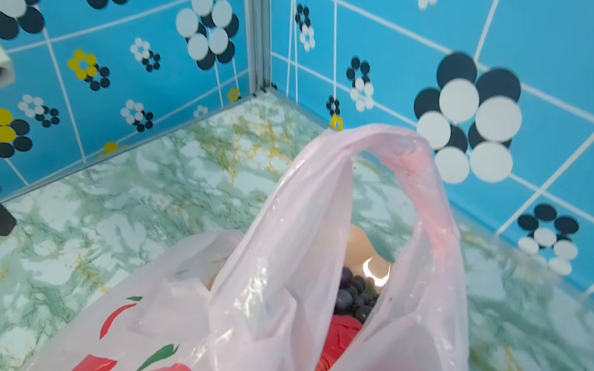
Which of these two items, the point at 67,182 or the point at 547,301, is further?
the point at 67,182

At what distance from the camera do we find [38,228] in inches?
18.49

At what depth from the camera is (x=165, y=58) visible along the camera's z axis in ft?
2.18

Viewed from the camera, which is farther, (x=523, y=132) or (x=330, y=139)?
(x=523, y=132)

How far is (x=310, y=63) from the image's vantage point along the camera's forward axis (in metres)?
0.71

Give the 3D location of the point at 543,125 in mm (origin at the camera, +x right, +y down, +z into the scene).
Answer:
(293, -64, 442)

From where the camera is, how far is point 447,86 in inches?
20.26

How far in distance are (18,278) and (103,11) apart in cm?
42.0

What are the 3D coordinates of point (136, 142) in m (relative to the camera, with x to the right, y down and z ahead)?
(-0.347, -0.085, 0.704)

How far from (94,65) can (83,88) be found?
43 mm

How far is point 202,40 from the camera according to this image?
2.304ft

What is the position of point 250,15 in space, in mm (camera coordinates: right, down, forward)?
(-102, -334, 741)

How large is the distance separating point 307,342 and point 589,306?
0.48 m

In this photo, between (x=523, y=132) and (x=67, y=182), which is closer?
(x=523, y=132)

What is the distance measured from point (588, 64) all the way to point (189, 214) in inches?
19.92

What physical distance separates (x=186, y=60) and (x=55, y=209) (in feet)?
1.23

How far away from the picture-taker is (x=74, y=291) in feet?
1.30

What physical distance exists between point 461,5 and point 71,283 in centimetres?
60.4

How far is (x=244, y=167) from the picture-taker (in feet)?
1.92

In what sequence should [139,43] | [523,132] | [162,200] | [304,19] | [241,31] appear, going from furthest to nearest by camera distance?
[241,31] → [304,19] → [139,43] → [162,200] → [523,132]

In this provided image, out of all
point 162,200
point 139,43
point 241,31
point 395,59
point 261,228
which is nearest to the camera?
point 261,228

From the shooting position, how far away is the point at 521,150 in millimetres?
470

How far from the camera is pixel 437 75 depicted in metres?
0.52
